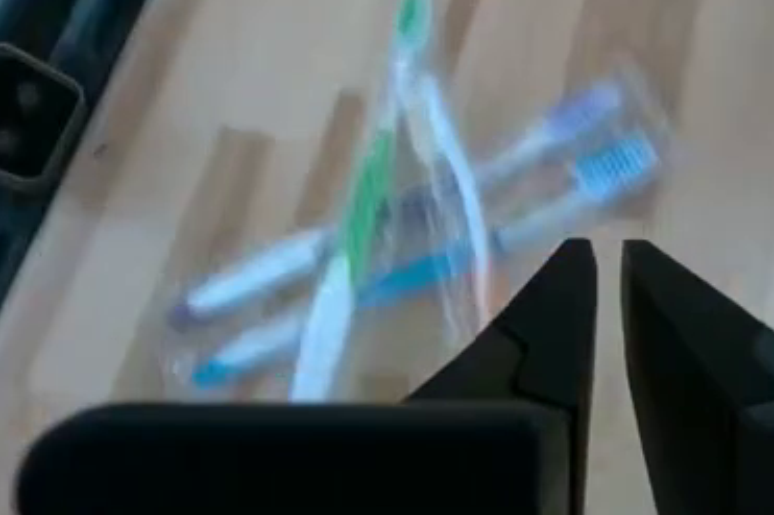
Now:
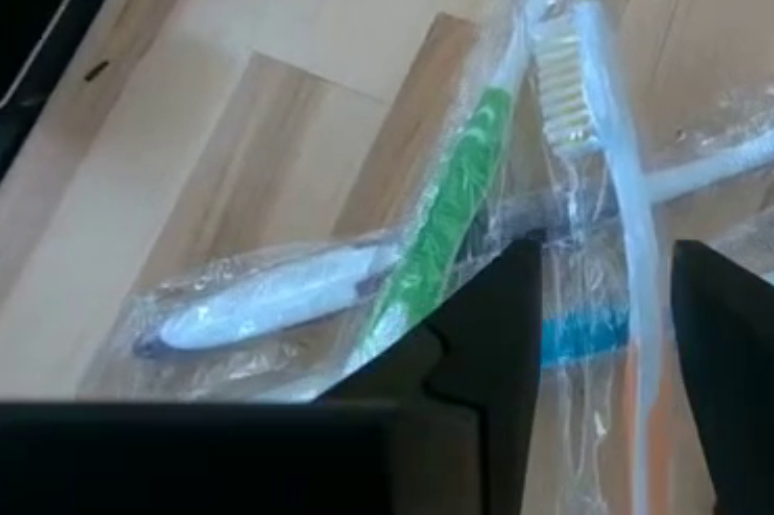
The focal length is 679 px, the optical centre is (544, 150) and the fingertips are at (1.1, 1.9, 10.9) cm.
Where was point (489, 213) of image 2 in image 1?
[387, 199]
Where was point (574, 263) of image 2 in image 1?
[440, 221]
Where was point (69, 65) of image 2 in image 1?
[78, 148]
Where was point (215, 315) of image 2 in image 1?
[223, 288]
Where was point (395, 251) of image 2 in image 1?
[335, 228]
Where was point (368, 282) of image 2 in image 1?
[320, 249]
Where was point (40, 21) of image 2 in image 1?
[64, 119]
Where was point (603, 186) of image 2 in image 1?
[450, 176]
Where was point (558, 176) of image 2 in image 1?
[424, 173]
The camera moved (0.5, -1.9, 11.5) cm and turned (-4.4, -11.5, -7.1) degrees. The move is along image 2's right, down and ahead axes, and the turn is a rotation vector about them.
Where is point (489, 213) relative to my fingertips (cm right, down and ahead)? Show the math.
Same point in image 1: (387, 199)
Lens distortion: small
With the camera's turn undone = (387, 199) rotated by (4.4, 11.5, 7.1) degrees = (524, 135)
Parallax in y = 135 - 213 = -78 px
Pixels from centre = 135 - 150 = -15 px
Depth = (focal length × move down - pixels from centre × move ahead) / parallax = (679 × (-1.9) - (-15) × 11.5) / (-78) = (-1290.1 - (-172.5)) / (-78) = -1117.6 / (-78) = 14.3 cm
Right of the camera = (x - centre x) × depth / focal length = (489 - 544) × 14.3 / 679 = -1.2 cm
Down from the camera = (y - centre y) × depth / focal length = (213 - 150) × 14.3 / 679 = 1.3 cm
From the fingertips = (right, down, depth) - fingertips = (-1.2, 1.3, 14.3) - (1.1, 1.9, 10.9) = (-2.3, -0.6, 3.4) cm
Between the fingers? no
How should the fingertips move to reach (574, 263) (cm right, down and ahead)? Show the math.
Same point in image 1: (440, 221)
Lens distortion: small
With the camera's turn undone = (440, 221) rotated by (4.4, 11.5, 7.1) degrees = (572, 163)
Parallax in y = 163 - 263 = -100 px
Pixels from centre = 163 - 150 = 13 px
Depth = (focal length × move down - pixels from centre × move ahead) / parallax = (679 × (-1.9) - 13 × 11.5) / (-100) = (-1290.1 - 149.5) / (-100) = -1439.6 / (-100) = 14.4 cm
Right of the camera = (x - centre x) × depth / focal length = (574 - 544) × 14.4 / 679 = 0.6 cm
Down from the camera = (y - centre y) × depth / focal length = (263 - 150) × 14.4 / 679 = 2.4 cm
From the fingertips = (right, down, depth) - fingertips = (0.6, 2.4, 14.4) - (1.1, 1.9, 10.9) = (-0.5, 0.5, 3.5) cm
Between the fingers? no
